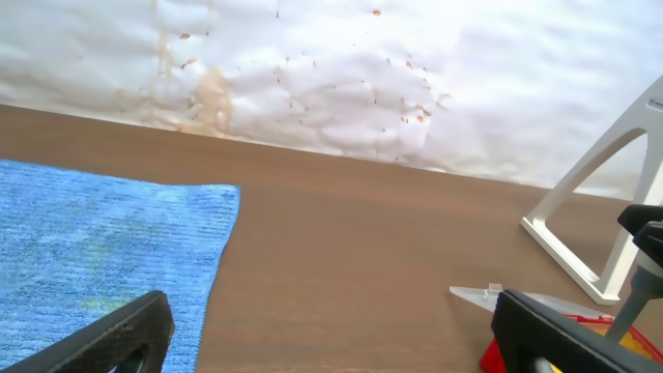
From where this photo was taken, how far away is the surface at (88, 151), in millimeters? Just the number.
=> 467
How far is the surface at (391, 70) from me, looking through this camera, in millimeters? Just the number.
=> 571
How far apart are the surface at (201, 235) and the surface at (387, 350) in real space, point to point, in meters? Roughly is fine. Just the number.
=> 0.22
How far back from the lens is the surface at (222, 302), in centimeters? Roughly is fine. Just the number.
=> 30
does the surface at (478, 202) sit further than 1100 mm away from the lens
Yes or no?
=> No.
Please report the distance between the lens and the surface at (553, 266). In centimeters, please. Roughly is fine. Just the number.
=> 45
